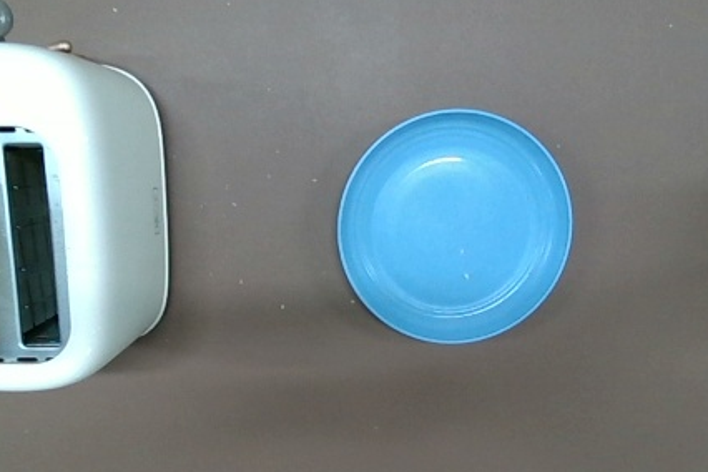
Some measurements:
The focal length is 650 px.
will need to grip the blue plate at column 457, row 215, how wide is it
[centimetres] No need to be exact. 20
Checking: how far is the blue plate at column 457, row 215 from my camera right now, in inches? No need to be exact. 22
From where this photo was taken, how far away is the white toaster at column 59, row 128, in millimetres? 389
